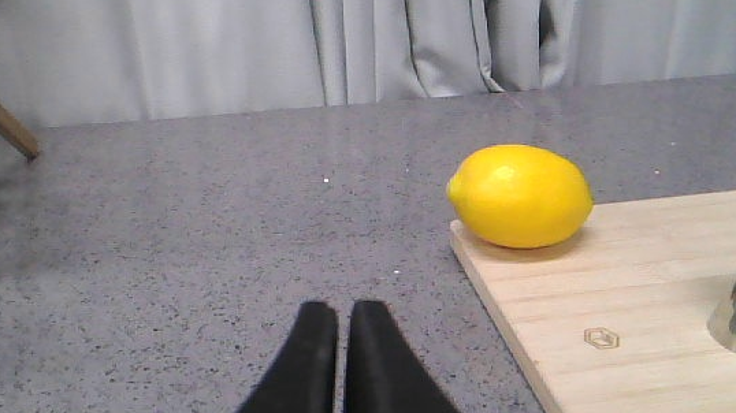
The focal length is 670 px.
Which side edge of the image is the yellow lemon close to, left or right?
right

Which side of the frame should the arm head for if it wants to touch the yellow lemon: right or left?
right

